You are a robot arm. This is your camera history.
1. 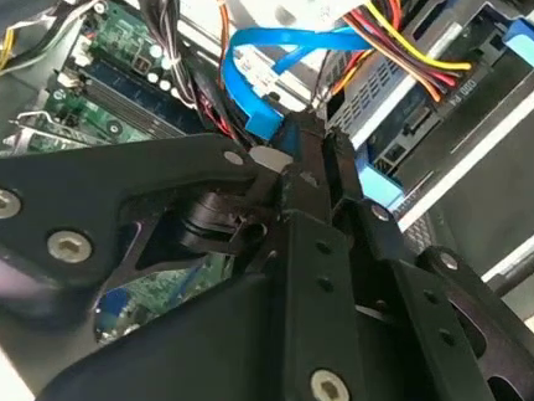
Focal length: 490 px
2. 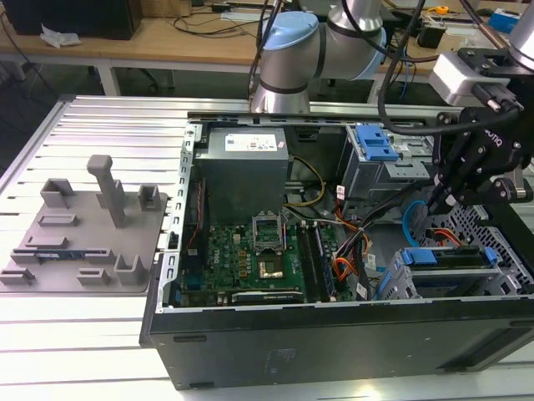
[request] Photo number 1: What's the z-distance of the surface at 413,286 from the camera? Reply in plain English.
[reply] The estimated depth of the surface at 413,286 from the camera is 9.3 centimeters.
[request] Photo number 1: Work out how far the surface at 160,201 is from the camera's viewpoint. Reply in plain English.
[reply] Relative to the camera, the surface at 160,201 sits at a depth of 9.5 centimeters.
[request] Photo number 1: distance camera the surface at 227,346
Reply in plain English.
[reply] Looking through the camera, the surface at 227,346 is about 7.2 centimeters away.
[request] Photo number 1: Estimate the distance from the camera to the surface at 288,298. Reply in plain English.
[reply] From where the picture was taken, the surface at 288,298 is about 7.5 centimeters away.
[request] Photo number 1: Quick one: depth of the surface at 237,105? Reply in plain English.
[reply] The camera is separated from the surface at 237,105 by 28.0 centimeters.
